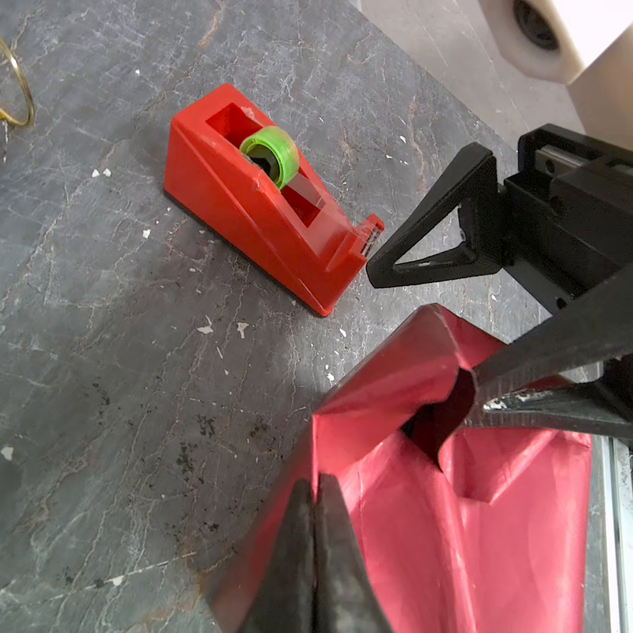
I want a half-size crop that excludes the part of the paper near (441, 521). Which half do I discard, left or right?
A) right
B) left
A
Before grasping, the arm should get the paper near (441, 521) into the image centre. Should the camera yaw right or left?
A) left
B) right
B
